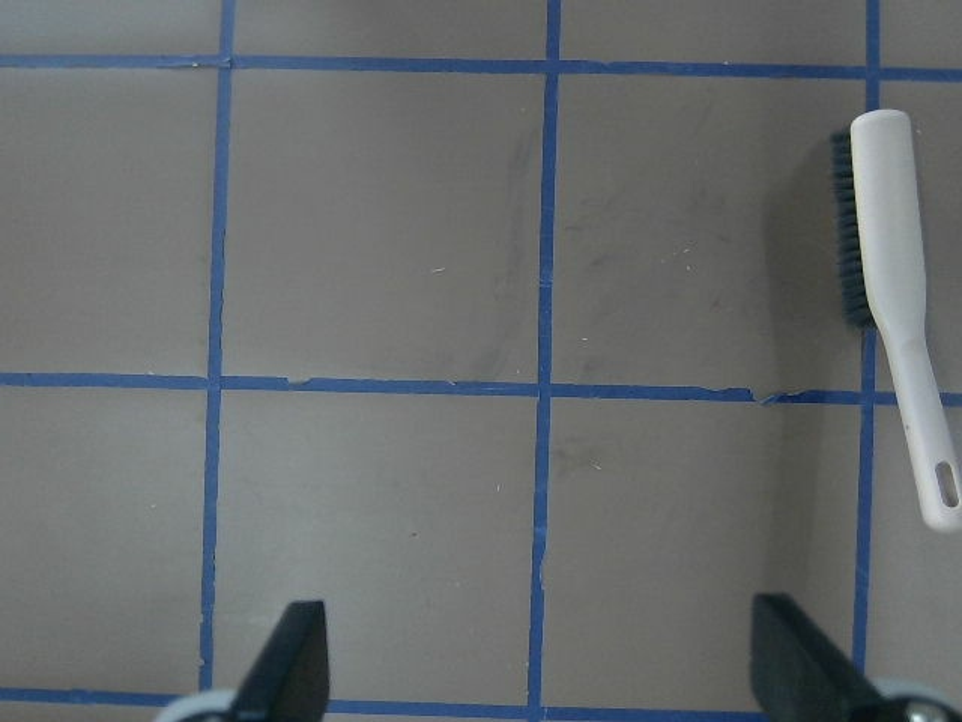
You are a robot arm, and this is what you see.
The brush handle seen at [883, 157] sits 43.3 centimeters from the gripper's fingertips.
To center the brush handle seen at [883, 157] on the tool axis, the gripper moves 24.7 centimeters to the right and 16.1 centimeters up.
